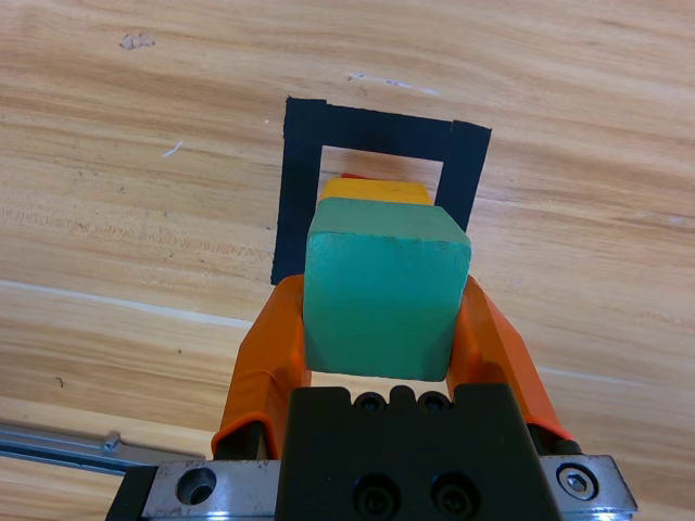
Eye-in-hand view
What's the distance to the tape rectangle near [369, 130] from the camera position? 8.5 in
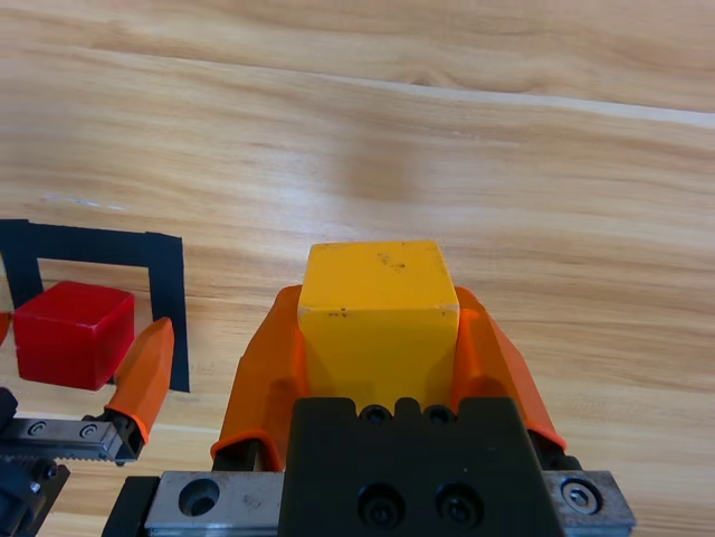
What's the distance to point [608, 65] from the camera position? 7.8 in
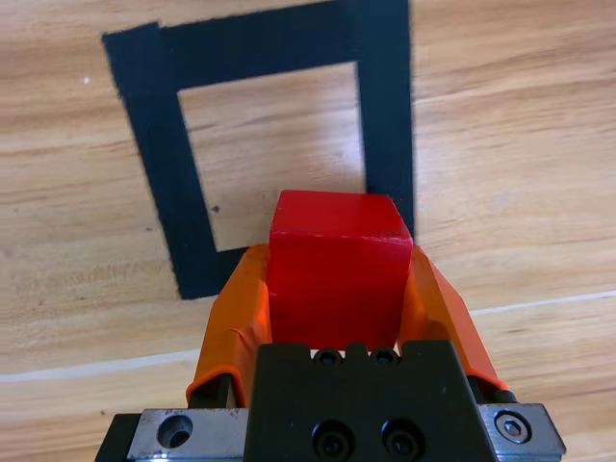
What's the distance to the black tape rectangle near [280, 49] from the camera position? 5.0 in
